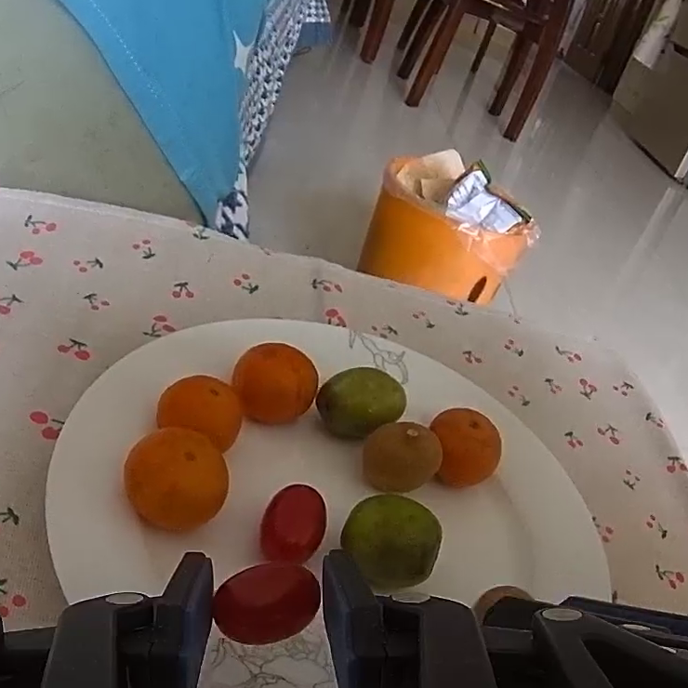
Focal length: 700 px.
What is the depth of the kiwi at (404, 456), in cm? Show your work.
Physical size ≈ 3.0 cm
Endpoints: (361, 456), (442, 456)
Size in pixels = 442 - 361 = 81 px
Distance = focal length * physical size / size in pixels = 700 * 3.0 / 81 = 25.9 cm
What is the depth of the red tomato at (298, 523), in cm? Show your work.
Physical size ≈ 2.2 cm
Endpoints: (260, 523), (326, 523)
Size in pixels = 326 - 260 = 66 px
Distance = focal length * physical size / size in pixels = 700 * 2.2 / 66 = 23.3 cm
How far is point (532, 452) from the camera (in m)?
0.284
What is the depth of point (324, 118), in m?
1.660
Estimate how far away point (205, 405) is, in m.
0.236
